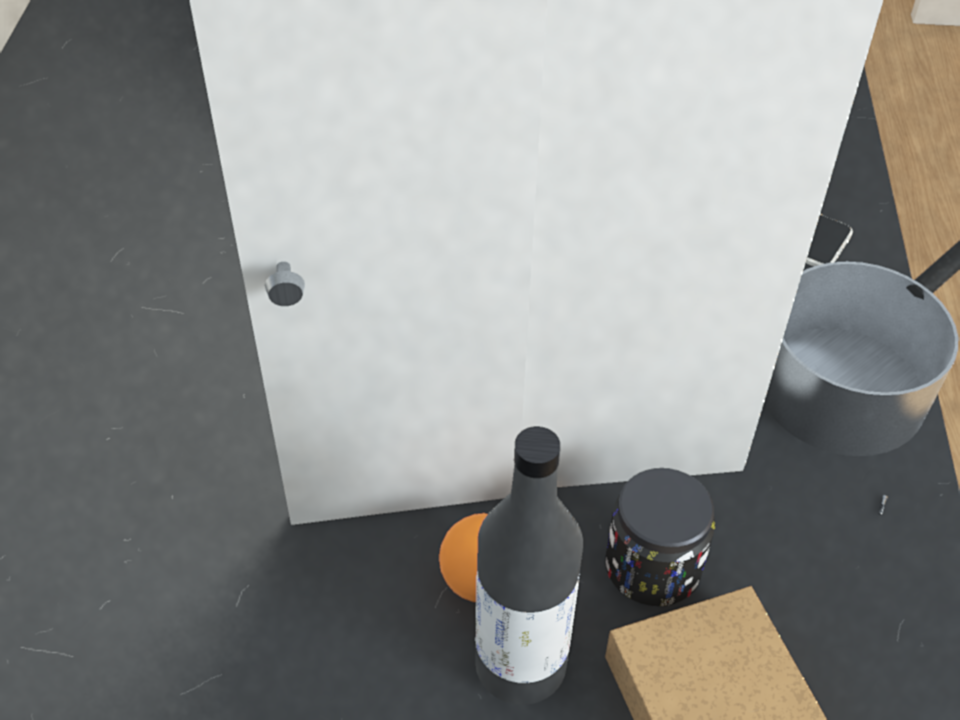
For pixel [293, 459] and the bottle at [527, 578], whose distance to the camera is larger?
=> pixel [293, 459]
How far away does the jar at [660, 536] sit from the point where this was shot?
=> around 979 mm
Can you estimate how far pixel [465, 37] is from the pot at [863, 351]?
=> around 669 mm
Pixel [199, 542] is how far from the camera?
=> around 1085 mm
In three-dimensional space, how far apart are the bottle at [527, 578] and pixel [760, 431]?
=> around 416 mm
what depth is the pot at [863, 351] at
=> around 1238 mm
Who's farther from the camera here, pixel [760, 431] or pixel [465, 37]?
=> pixel [760, 431]
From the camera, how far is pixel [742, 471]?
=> around 1142 mm
